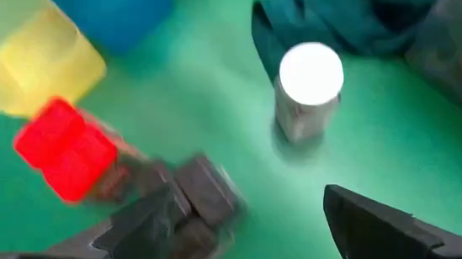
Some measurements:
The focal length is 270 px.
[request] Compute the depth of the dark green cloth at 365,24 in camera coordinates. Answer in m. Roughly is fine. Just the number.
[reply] 0.28
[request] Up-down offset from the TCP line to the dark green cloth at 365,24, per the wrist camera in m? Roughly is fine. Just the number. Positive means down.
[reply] -0.08
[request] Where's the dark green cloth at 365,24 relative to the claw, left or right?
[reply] right
